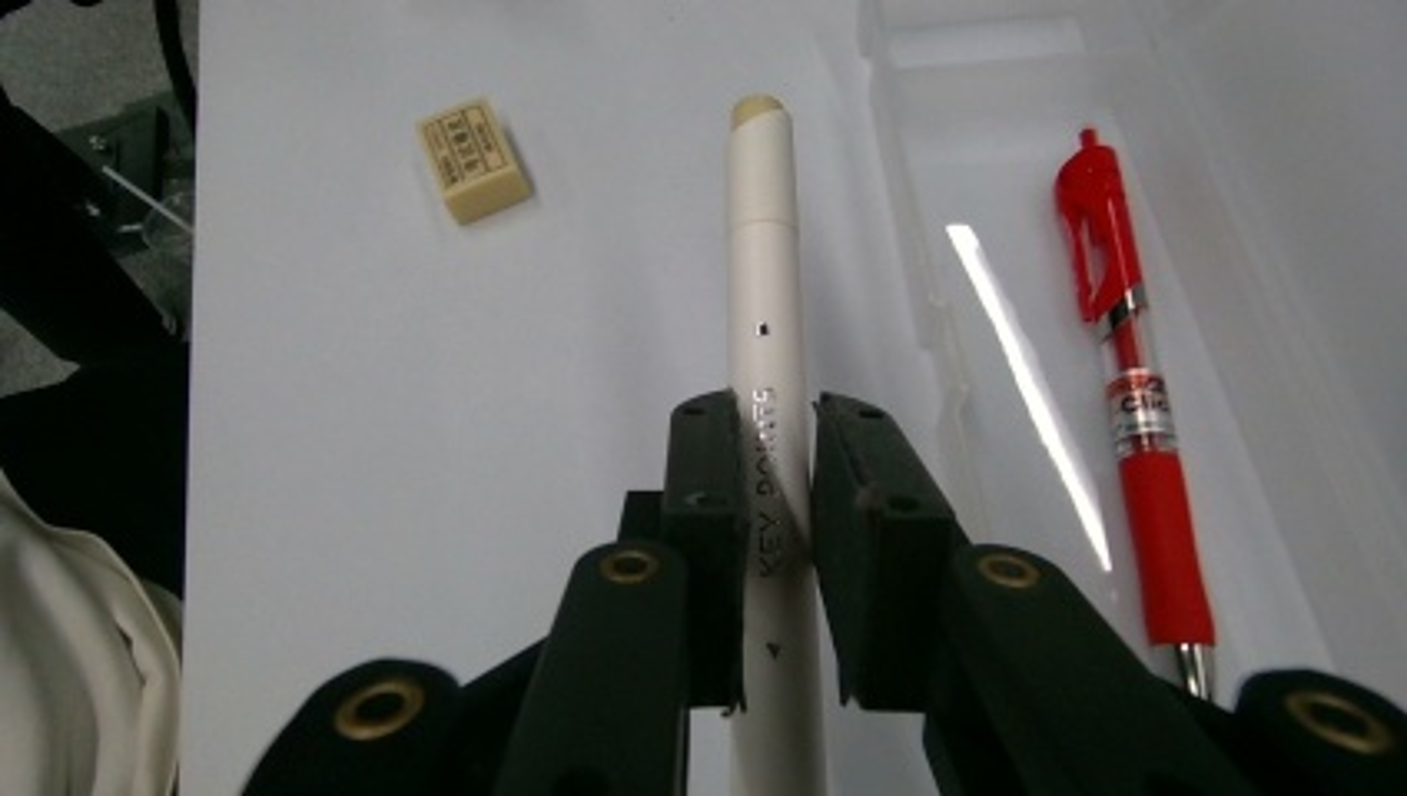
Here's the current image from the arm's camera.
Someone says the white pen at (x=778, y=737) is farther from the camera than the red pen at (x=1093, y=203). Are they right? no
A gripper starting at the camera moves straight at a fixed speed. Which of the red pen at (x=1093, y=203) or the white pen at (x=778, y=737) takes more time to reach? the red pen
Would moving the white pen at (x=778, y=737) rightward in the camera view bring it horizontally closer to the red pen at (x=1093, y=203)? yes
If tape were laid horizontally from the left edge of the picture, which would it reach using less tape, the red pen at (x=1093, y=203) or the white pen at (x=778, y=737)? the white pen
